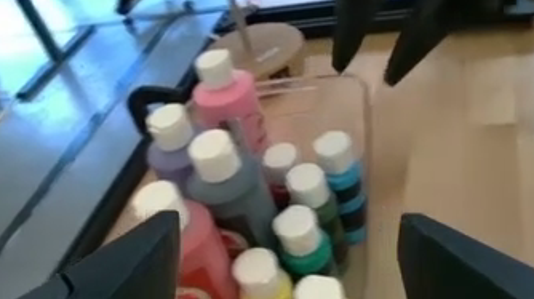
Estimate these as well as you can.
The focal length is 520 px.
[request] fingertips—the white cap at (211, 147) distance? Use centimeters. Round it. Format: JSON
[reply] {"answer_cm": 22}
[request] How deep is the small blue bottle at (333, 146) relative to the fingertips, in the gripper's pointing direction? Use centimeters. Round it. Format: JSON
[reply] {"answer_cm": 27}
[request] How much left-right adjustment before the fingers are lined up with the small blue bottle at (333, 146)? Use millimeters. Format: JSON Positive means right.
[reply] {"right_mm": 58}
